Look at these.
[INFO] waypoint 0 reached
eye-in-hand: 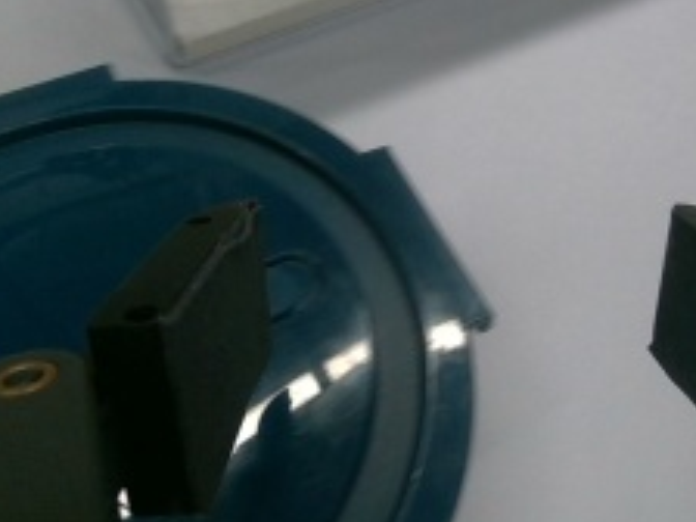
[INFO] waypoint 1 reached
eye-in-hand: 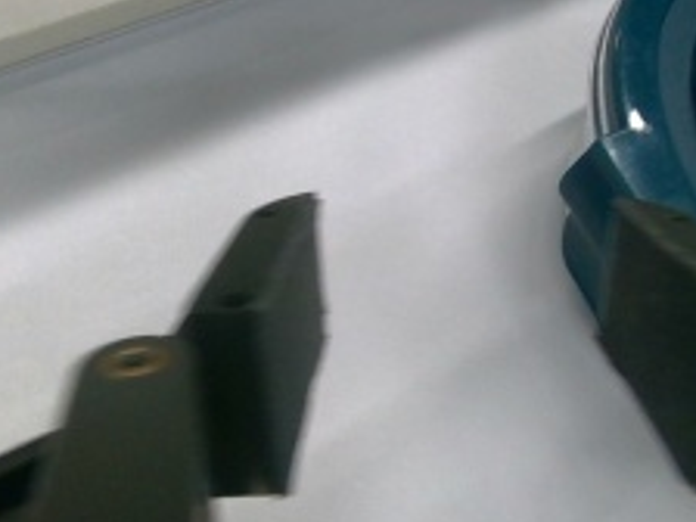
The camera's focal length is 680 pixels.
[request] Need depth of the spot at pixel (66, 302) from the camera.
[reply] 0.175 m
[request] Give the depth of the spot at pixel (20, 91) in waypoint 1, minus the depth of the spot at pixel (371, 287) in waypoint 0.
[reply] 0.048 m
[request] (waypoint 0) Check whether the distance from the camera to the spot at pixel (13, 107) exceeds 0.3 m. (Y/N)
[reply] N
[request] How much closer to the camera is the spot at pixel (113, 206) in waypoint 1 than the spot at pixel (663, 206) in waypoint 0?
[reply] 0.048 m
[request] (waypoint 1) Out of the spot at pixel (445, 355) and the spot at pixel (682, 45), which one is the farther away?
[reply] The spot at pixel (445, 355)
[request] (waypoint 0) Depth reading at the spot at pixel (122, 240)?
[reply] 0.165 m
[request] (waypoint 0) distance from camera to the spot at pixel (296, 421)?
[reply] 0.140 m
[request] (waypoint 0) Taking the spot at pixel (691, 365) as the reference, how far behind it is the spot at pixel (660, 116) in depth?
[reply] 0.161 m
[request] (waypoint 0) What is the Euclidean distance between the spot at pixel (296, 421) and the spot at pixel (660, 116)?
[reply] 0.199 m
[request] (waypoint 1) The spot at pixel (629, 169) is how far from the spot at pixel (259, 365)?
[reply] 0.090 m
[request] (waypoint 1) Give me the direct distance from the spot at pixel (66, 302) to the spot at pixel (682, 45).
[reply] 0.159 m
